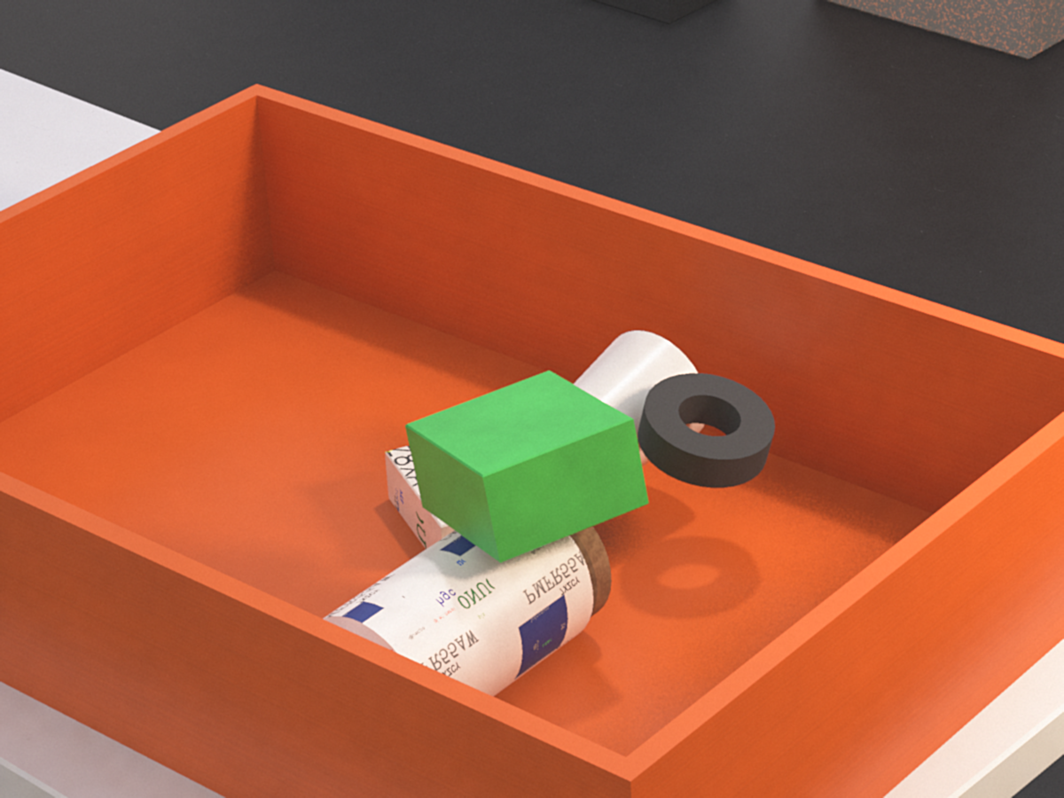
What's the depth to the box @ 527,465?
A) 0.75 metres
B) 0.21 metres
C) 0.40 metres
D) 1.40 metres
D
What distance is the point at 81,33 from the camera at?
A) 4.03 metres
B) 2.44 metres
A
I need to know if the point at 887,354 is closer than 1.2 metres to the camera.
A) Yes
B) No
B
